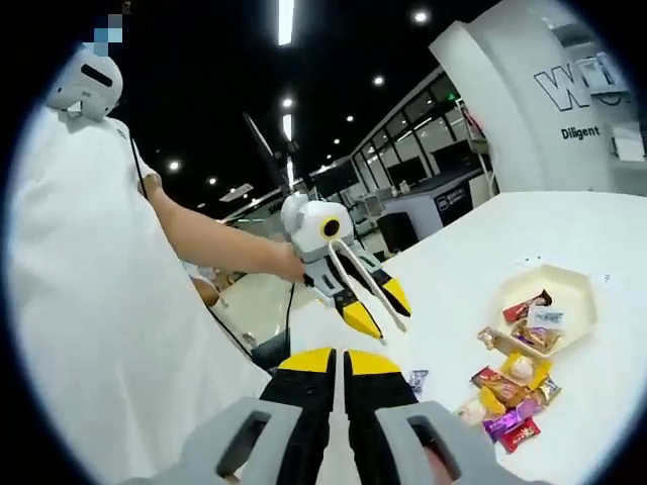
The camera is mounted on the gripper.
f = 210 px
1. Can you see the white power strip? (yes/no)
no
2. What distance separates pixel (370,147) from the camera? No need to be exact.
~4.93 meters
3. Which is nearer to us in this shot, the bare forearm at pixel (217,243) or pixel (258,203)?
the bare forearm at pixel (217,243)
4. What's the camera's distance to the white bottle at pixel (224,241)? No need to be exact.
not in this picture
